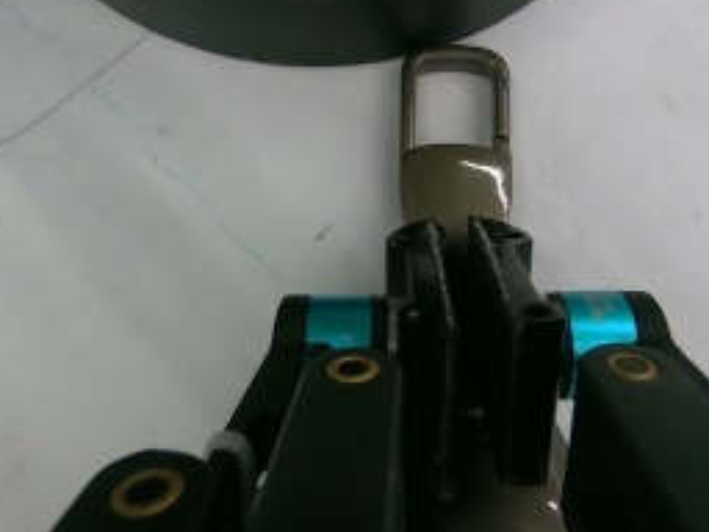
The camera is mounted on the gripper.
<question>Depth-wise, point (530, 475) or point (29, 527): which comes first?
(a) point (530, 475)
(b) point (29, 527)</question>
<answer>a</answer>
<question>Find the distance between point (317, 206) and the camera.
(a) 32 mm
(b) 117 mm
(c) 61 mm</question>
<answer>b</answer>
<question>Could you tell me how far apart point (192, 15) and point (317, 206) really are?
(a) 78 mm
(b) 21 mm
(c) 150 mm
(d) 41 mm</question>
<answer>d</answer>
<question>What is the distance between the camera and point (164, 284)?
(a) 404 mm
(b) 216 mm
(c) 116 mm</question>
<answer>c</answer>
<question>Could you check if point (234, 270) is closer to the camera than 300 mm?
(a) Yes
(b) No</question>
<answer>a</answer>
